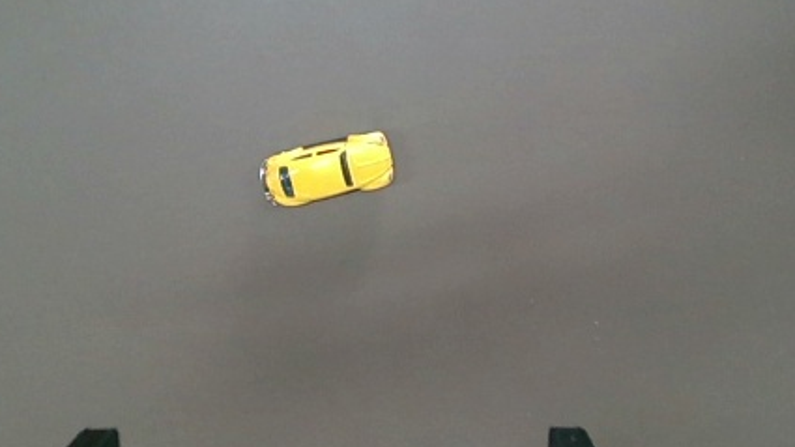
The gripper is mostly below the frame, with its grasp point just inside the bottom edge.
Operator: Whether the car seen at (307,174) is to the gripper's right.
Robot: no
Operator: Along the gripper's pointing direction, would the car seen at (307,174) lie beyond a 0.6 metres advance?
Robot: no
